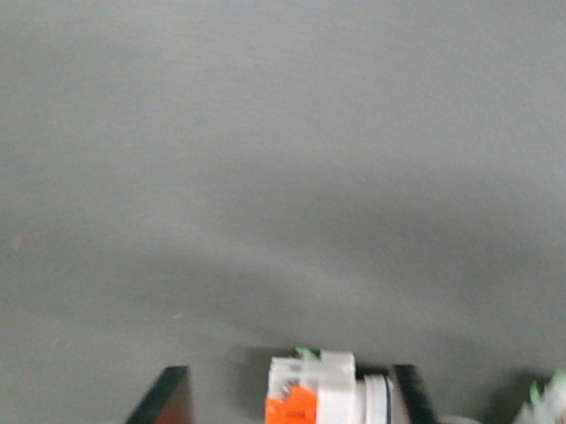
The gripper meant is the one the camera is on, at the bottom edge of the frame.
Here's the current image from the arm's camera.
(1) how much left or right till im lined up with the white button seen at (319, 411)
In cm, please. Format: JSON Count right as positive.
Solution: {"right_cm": 0.9}
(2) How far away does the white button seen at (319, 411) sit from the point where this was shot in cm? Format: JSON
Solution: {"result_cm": 19.5}
